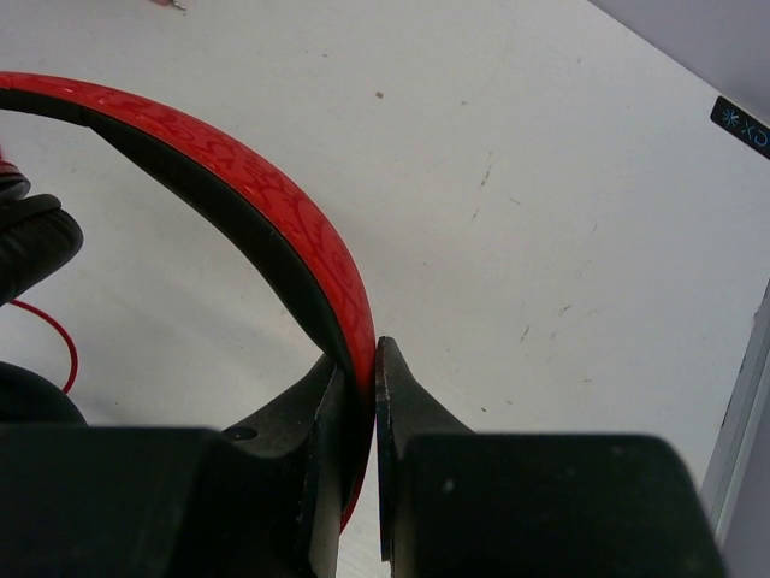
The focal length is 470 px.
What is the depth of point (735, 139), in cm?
45.6
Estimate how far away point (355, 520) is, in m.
0.322
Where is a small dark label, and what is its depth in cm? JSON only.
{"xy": [741, 125], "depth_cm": 46.2}
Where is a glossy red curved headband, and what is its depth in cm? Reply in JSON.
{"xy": [249, 175], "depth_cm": 10.5}
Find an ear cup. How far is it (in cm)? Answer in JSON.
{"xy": [39, 243], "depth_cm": 12.7}
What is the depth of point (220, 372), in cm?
32.5
